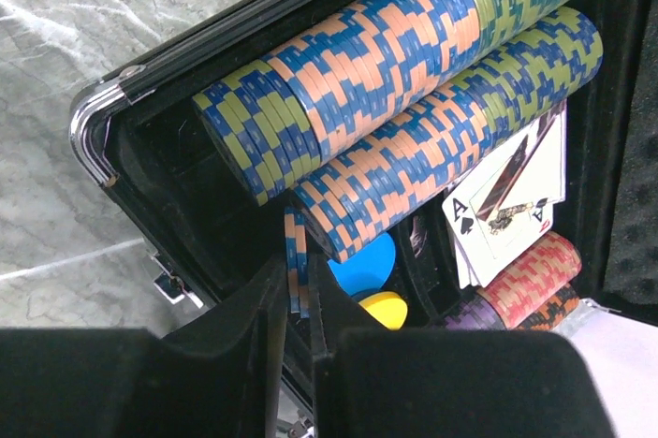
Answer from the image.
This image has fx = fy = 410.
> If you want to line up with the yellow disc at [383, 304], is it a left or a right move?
right
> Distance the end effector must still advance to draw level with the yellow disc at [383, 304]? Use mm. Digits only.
17
